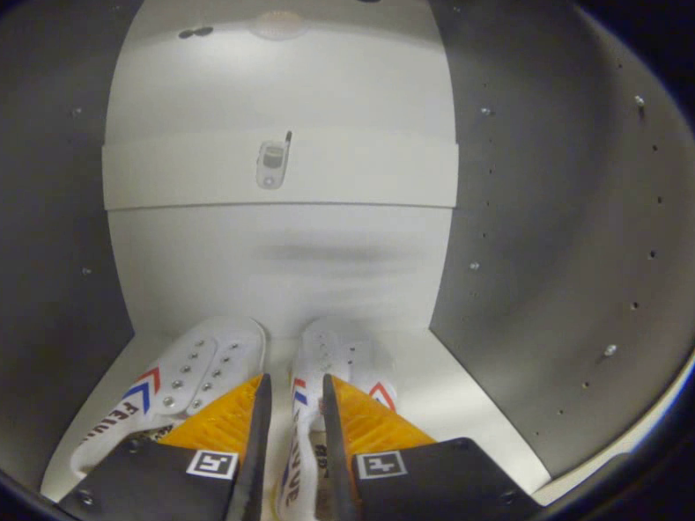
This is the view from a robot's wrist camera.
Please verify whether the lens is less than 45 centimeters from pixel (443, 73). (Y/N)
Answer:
Y
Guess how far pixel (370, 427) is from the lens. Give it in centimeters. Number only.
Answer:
9.1
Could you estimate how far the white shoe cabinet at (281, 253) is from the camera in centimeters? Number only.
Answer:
24.8
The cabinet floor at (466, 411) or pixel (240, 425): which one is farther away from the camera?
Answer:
cabinet floor at (466, 411)
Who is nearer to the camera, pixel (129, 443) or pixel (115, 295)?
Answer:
pixel (129, 443)
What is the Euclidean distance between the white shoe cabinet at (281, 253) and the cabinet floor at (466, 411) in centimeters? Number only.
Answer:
22.4
